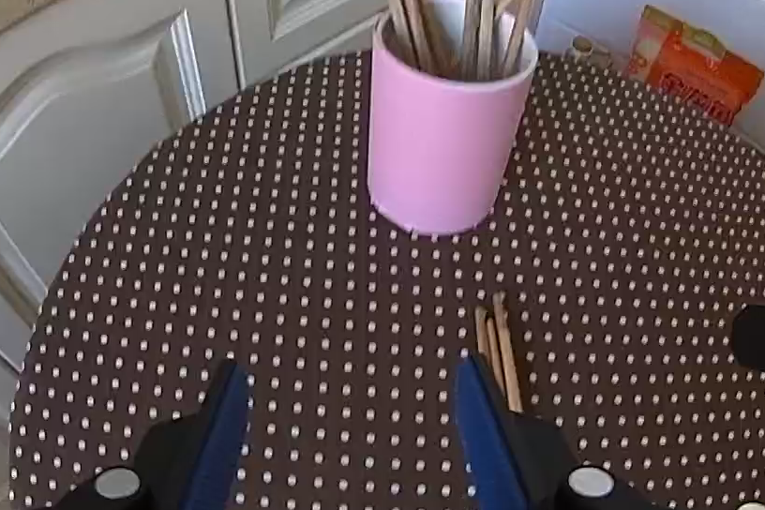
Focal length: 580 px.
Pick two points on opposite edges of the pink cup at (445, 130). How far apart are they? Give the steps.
True size ≈ 7.9 cm
Edges: (369, 122), (513, 138)
Apparent size = √((513 − 369)² + (138 − 122)²) = 145 px
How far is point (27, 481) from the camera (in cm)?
25.0
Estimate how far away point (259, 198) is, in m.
0.366
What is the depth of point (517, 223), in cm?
35.6
